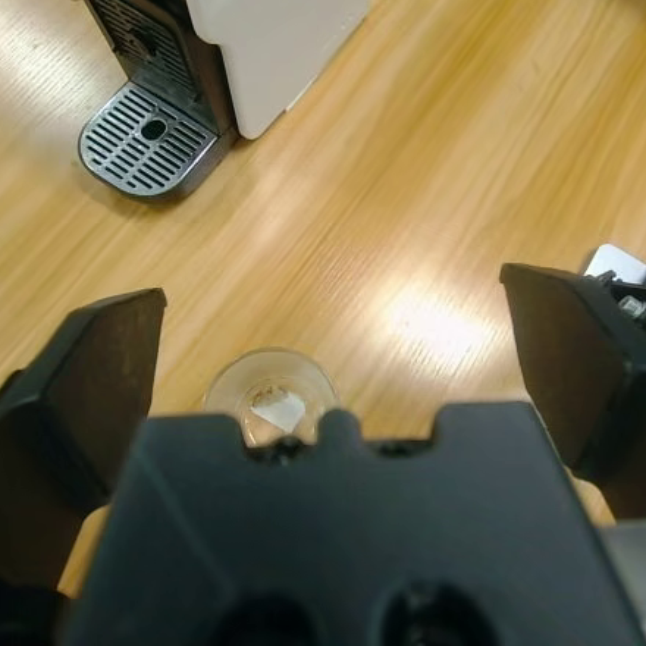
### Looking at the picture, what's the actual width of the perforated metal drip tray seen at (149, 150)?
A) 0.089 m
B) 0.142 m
A

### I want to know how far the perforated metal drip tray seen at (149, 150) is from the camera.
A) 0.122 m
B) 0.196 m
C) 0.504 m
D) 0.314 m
D

